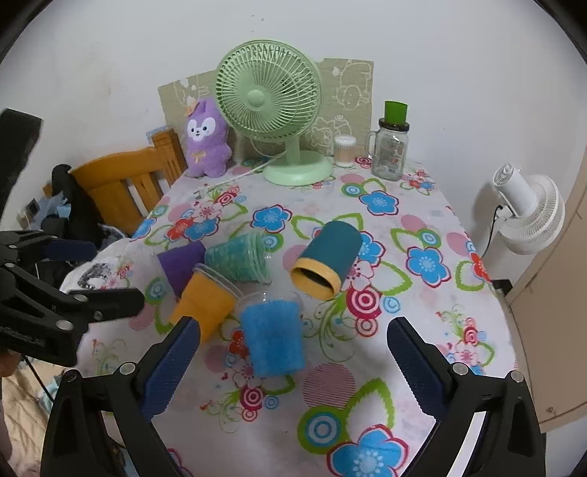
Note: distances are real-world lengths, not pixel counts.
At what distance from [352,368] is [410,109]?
631 millimetres

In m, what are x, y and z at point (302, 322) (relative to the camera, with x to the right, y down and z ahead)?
(0.011, 0.105, 0.278)

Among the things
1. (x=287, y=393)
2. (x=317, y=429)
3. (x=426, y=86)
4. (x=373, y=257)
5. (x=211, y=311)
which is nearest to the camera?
(x=317, y=429)

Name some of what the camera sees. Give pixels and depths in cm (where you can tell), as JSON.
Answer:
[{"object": "green desk fan", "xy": [270, 108], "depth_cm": 36.5}, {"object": "small container", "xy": [344, 150], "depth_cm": 54.6}, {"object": "purple plush toy", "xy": [206, 138], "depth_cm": 53.0}, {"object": "white fan", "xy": [529, 210]}, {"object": "green lid", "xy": [396, 113], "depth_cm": 41.5}]

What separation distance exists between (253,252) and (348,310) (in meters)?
0.142

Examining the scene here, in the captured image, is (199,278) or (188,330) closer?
(188,330)

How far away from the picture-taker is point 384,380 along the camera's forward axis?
211 mm

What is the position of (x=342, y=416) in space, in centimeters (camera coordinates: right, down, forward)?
(5.2, 18.5, 18.8)

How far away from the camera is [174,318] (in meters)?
0.237

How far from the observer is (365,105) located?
52.7 cm

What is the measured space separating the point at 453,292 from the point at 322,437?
26.8 cm

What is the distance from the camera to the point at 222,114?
429mm

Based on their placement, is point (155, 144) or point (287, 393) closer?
point (287, 393)

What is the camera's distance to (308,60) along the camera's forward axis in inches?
11.93

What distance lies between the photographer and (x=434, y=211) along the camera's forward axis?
0.425 meters

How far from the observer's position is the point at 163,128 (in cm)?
59.0

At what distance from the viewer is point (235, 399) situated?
209 mm

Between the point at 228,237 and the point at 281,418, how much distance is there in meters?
0.306
